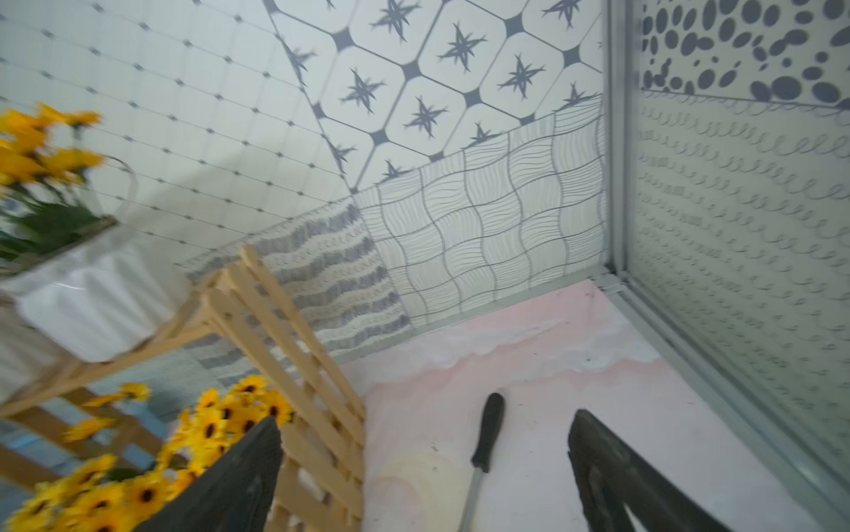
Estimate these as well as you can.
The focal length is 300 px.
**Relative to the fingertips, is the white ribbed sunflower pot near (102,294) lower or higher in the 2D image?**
higher

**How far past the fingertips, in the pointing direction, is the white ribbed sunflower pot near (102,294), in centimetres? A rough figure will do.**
14 cm

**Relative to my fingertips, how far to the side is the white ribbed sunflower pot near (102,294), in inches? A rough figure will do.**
10 in to the left

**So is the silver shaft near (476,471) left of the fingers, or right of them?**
right

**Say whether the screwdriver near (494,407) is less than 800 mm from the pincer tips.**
yep

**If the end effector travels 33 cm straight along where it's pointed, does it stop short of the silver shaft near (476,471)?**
nope

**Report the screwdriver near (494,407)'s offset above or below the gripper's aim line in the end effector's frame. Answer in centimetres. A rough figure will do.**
24 cm down

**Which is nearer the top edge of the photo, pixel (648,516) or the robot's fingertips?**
the robot's fingertips

